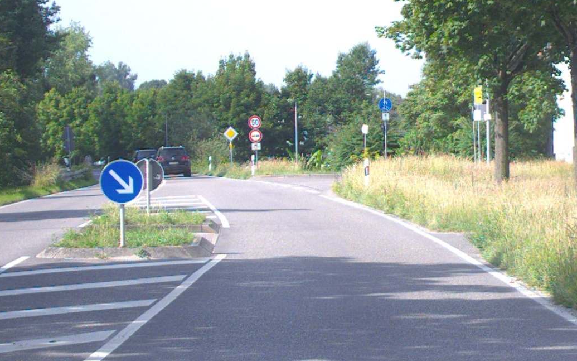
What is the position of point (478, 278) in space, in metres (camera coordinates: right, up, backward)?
(2.27, -1.16, -22.83)

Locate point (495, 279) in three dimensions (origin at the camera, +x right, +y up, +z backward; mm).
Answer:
(2432, -1161, -22362)

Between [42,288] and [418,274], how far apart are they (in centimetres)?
487

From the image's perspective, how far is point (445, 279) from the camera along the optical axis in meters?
22.4

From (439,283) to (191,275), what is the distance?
3.07 meters

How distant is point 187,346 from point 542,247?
790cm

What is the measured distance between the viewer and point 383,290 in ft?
67.1

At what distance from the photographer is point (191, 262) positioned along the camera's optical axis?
25.2m

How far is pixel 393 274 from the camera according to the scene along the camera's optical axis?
23.3m

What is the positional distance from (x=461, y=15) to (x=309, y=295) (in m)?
14.1

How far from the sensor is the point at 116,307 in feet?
60.5

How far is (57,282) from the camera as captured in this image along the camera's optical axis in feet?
72.2

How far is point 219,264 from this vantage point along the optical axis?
82.9 ft

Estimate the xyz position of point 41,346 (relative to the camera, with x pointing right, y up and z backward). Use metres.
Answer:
(-1.93, -1.29, -15.02)

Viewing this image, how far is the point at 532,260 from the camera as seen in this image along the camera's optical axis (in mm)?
23117

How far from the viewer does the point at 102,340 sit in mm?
15509

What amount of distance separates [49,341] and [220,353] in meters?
1.67

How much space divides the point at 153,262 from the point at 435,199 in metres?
16.4
